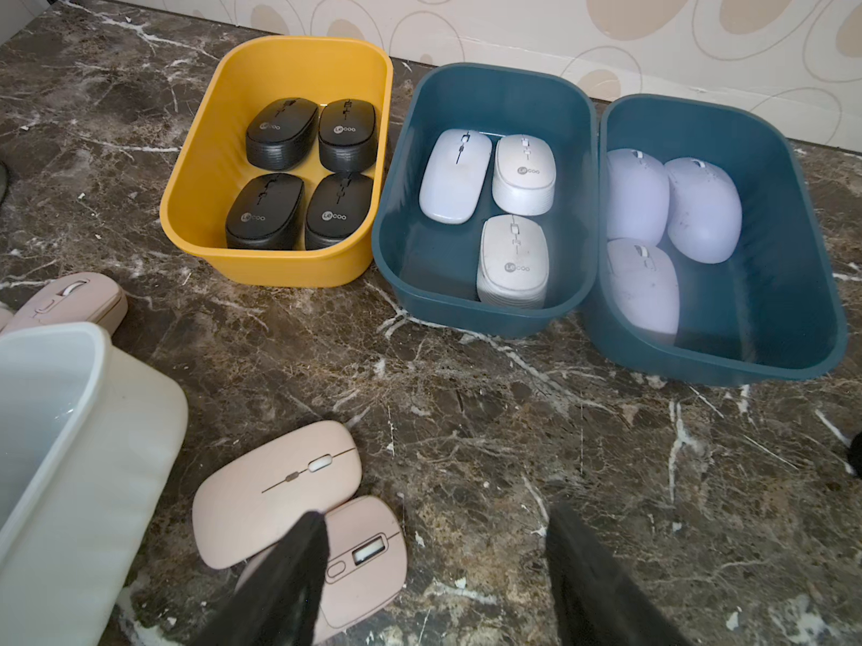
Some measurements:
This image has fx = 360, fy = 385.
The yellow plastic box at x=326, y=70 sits forty-two centimetres from the gripper's fingertips.
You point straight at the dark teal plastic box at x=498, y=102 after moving six centimetres to the right and eleven centimetres up.
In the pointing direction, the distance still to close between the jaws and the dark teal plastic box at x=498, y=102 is thirty-five centimetres.
